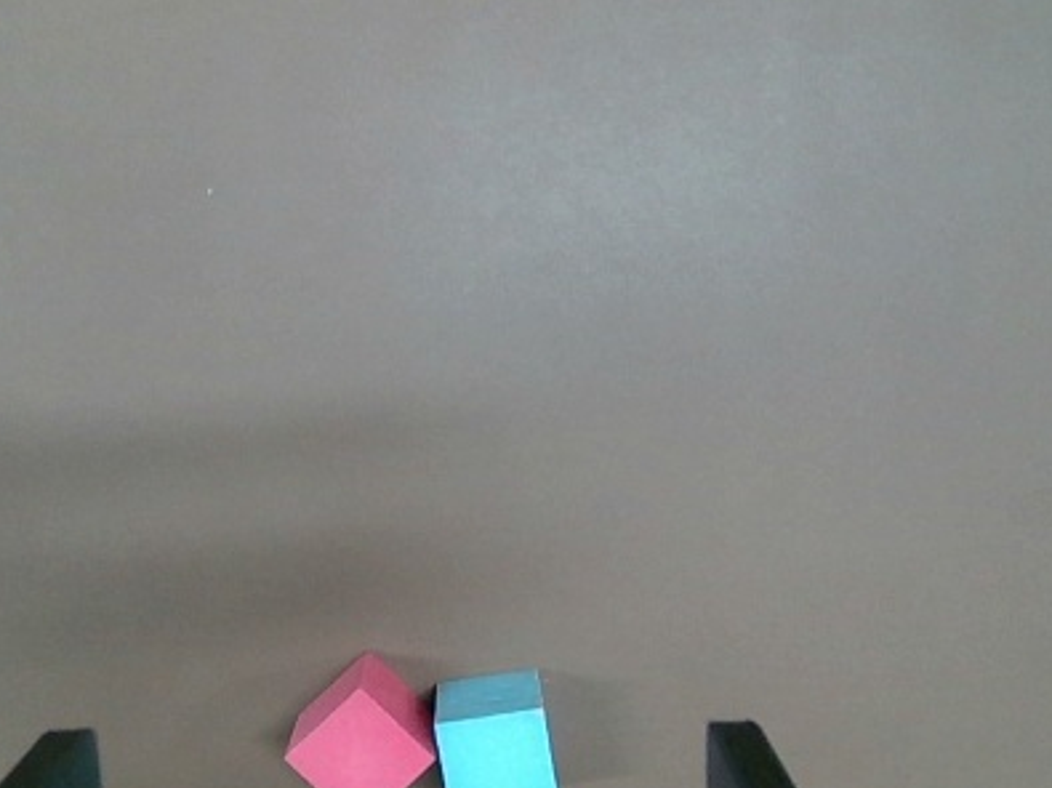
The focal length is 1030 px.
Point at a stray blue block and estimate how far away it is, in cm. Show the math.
Pixel: (488, 717)
Opposite edges: (441, 754), (546, 737)
Size in the image = sqrt((546 - 441)^2 + (754 - 737)^2) = 106 px
True size ≈ 5.9 cm
Depth = focal length * true size / size in the image = 1030 * 5.9 / 106 = 57.3 cm
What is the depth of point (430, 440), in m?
0.608
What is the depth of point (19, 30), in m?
0.582
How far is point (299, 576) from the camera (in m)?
0.613
